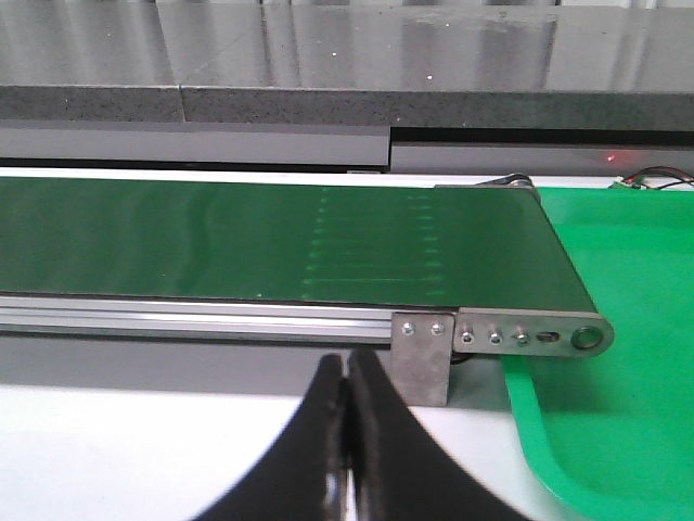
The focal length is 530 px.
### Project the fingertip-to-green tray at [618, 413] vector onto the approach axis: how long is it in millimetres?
It's 161 millimeters.

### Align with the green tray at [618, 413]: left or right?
Right, no doubt.

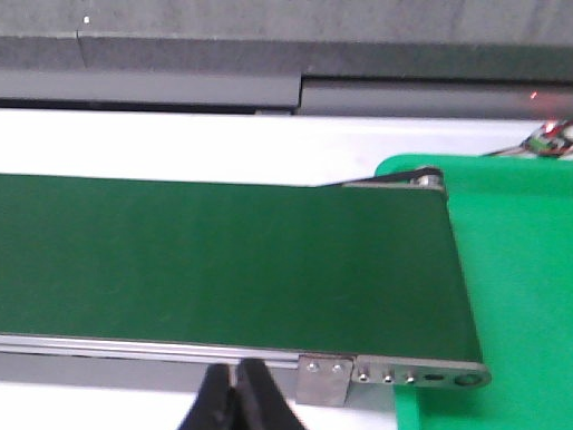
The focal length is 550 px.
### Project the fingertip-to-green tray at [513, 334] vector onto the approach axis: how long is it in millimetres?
It's 272 millimeters.

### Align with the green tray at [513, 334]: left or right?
Right, no doubt.

